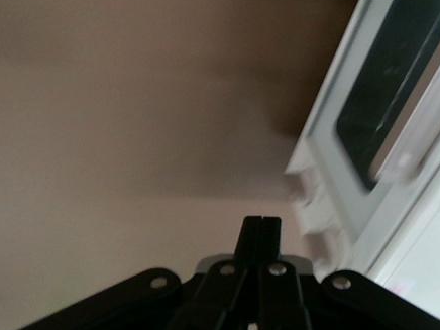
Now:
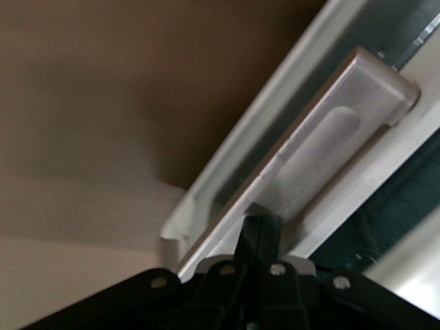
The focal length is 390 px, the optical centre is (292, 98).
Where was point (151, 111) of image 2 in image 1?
[257, 69]
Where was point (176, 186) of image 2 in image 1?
[287, 135]
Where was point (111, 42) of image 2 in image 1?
[218, 15]
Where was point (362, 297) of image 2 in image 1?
on the gripper
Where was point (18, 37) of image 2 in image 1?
[155, 24]
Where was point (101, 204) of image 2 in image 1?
[231, 159]
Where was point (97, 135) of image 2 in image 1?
[219, 97]
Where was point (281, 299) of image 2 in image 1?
on the gripper
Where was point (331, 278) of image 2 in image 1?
on the gripper
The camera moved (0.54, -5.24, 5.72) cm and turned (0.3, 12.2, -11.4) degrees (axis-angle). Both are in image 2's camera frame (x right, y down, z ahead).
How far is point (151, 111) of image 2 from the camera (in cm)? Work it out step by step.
In image 1: (257, 69)
Lens distortion: small
With the camera's turn undone = (257, 69) rotated by (-0.3, -12.2, 11.4) degrees = (178, 55)
Shift in y = 55 - 111 = -56 px
Pixels from centre = 55 - 98 = -43 px
Depth = (focal length × move down - pixels from centre × move ahead) / shift = (390 × (-5.24) - (-43) × 5.72) / (-56) = (-2043.6 - (-245.96)) / (-56) = -1797.64 / (-56) = 32.1 cm
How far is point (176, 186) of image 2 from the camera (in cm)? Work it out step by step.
In image 1: (287, 135)
Lens distortion: small
With the camera's turn undone = (287, 135) rotated by (-0.3, -12.2, 11.4) degrees = (195, 128)
Shift in y = 128 - 186 = -58 px
Pixels from centre = 128 - 98 = 30 px
Depth = (focal length × move down - pixels from centre × move ahead) / shift = (390 × (-5.24) - 30 × 5.72) / (-58) = (-2043.6 - 171.6) / (-58) = -2215.2 / (-58) = 38.2 cm
